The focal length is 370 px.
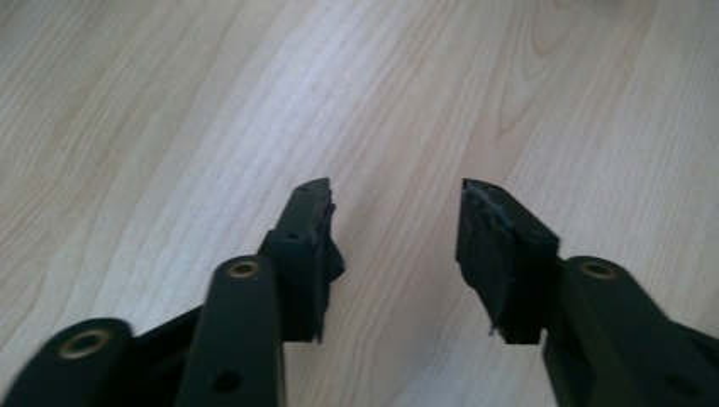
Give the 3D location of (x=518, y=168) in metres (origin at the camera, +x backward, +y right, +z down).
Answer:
(-0.162, 0.070, -0.016)

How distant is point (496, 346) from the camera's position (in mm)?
147

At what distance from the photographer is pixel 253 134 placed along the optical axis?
0.149 m

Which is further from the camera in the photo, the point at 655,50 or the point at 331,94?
the point at 655,50

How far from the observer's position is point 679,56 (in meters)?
0.185

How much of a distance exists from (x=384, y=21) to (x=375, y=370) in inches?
5.87

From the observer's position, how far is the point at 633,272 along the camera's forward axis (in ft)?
0.529

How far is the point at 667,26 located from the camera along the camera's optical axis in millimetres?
188

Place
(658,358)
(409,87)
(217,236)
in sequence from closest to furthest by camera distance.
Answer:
1. (658,358)
2. (217,236)
3. (409,87)

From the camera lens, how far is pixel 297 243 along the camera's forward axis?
0.075m

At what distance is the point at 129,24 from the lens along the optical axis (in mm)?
151

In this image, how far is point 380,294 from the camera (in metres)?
0.145

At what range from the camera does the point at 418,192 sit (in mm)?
154

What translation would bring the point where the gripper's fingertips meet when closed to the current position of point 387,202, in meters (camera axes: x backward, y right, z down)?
(-0.040, 0.002, -0.002)

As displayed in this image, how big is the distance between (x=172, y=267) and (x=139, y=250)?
0.013 metres

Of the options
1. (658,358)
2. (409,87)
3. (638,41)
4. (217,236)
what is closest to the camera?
(658,358)

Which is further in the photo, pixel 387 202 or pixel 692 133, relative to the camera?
pixel 692 133

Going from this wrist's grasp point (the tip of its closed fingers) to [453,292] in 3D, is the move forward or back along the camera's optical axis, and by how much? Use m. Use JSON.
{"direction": "forward", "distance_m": 0.037}

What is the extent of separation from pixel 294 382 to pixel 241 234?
0.058 meters

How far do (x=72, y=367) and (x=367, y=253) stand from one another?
0.342 feet

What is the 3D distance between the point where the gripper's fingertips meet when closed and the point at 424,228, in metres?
0.044

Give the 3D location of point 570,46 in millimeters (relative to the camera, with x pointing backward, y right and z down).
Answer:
(-178, 103, -77)

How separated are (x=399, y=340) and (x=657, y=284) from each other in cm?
11.9

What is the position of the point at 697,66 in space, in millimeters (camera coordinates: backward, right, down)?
(-185, 171, -69)

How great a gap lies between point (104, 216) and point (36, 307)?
37 millimetres

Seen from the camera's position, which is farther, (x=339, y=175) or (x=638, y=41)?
(x=638, y=41)

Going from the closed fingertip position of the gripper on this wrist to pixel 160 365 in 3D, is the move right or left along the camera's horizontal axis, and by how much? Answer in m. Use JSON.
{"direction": "left", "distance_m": 0.045}
